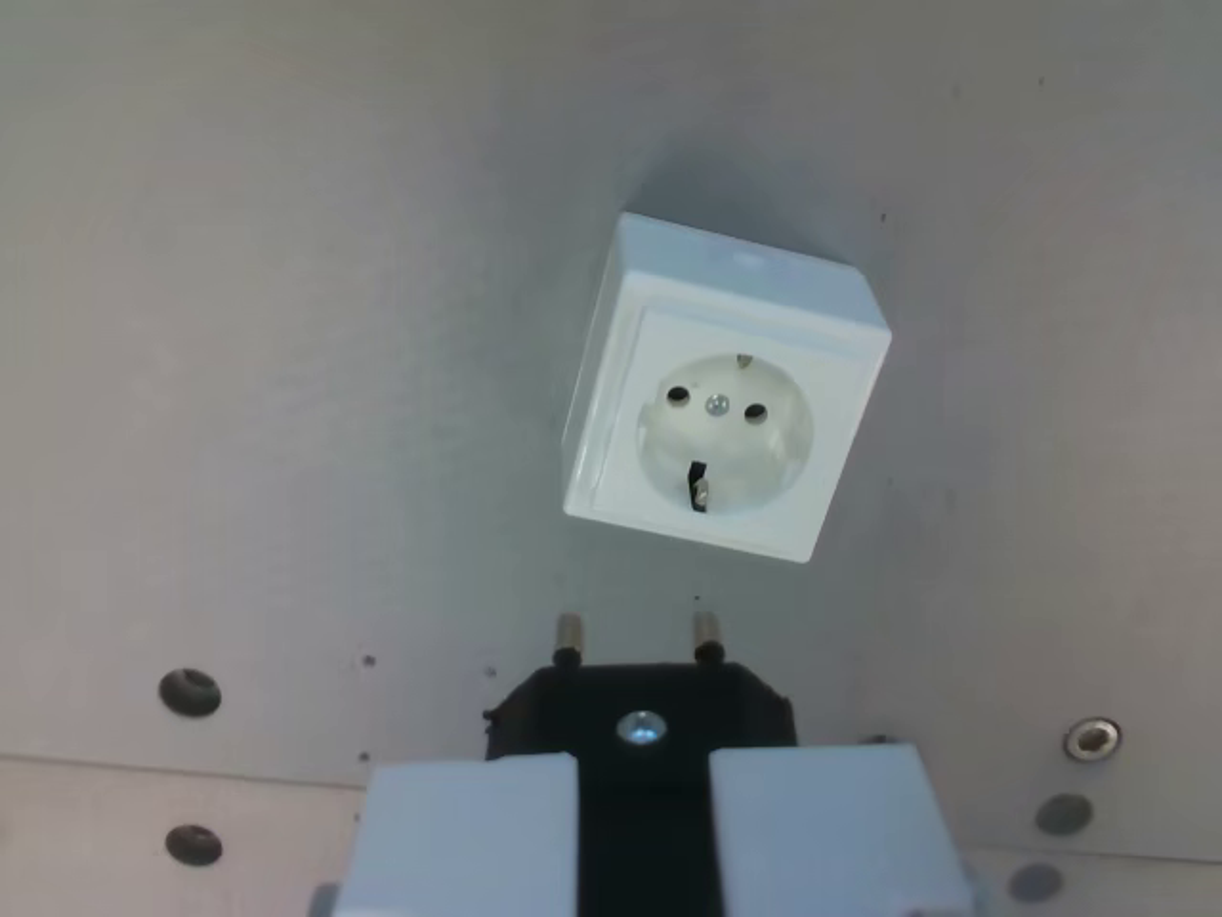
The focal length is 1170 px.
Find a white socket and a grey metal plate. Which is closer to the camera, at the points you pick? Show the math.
White socket: at (732, 362), depth ≈ 26.3 cm
Grey metal plate: at (302, 230), depth ≈ 29.0 cm
Compare the depths: 26.3 < 29.0
Closer to the camera: white socket
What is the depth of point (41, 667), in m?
0.350
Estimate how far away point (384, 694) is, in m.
0.352
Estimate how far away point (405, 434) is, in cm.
31.4
